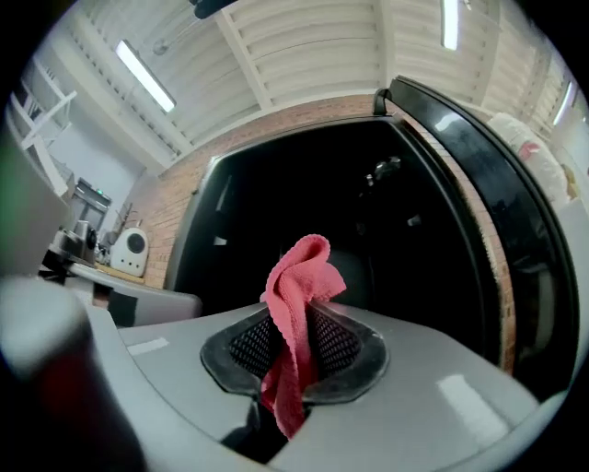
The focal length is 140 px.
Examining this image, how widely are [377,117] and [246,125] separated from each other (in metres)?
1.615

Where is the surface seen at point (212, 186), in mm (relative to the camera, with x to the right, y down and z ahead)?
(-154, -82, 223)

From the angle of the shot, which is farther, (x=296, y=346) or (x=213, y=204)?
(x=213, y=204)

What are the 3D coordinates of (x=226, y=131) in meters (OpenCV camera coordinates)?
(-0.862, -1.237, 1.384)

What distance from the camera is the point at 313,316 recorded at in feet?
0.320

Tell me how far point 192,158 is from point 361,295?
2.140m

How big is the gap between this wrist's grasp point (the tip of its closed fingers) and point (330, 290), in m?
0.038

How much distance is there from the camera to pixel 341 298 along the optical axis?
0.357 m

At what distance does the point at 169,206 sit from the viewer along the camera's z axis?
105.1 cm

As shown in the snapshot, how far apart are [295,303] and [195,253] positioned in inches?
6.90

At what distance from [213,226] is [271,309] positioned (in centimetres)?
19.6

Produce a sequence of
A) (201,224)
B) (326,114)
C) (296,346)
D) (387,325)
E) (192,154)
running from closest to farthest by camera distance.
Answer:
(387,325)
(296,346)
(201,224)
(326,114)
(192,154)

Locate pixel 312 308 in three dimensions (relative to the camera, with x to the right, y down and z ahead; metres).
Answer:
(0.012, 0.058, 0.097)

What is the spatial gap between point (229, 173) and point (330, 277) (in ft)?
0.897

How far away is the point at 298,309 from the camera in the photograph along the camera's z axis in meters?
0.095

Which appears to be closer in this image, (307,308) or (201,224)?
(307,308)

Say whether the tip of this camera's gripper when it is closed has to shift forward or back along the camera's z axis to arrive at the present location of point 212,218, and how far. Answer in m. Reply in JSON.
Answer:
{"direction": "forward", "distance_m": 0.113}

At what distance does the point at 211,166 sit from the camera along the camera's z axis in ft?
0.784

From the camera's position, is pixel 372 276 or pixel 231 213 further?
pixel 372 276

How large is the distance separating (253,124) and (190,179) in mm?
836

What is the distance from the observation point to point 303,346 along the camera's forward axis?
0.092 metres

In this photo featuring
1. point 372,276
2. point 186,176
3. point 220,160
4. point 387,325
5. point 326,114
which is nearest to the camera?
point 387,325

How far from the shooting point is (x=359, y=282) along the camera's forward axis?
35.8cm

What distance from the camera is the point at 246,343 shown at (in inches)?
2.48

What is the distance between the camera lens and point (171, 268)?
0.153m

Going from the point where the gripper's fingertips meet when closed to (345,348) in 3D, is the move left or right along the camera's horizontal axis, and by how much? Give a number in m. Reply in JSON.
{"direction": "right", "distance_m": 0.035}

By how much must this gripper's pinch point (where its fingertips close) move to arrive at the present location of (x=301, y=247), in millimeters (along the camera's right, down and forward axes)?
(11, -40, 6)
